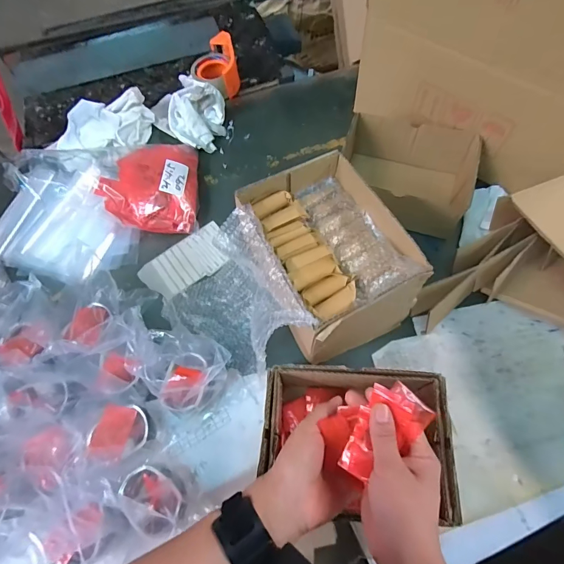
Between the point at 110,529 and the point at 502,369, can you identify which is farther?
the point at 502,369

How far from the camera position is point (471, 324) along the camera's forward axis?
20.88 inches

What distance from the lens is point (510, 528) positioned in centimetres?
41.6

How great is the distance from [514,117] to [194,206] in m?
0.498

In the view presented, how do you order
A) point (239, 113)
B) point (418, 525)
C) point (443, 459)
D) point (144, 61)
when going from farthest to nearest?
point (144, 61) > point (239, 113) > point (443, 459) > point (418, 525)

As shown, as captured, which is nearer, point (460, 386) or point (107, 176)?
point (460, 386)

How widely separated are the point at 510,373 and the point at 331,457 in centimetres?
30.4

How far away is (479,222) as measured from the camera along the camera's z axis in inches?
23.29

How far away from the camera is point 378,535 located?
0.951 feet

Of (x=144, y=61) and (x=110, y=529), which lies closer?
(x=110, y=529)

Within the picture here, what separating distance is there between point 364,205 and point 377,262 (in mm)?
93

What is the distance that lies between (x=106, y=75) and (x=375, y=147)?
615 mm

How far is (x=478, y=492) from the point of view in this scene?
0.433 m

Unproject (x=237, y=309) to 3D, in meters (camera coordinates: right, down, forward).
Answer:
(-0.067, 0.042, 0.553)

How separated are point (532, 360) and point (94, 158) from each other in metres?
0.778

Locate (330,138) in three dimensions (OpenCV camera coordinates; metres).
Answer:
(0.094, -0.274, 0.699)

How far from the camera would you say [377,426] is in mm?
327

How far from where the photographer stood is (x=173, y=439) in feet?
1.607

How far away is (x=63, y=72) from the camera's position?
800mm

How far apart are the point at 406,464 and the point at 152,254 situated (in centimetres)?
49.9

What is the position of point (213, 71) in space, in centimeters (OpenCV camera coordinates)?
(-14.6, -44.4, 76.9)

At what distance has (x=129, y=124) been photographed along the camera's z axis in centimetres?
67.9

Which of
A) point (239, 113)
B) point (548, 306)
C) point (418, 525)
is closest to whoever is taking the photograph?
point (418, 525)
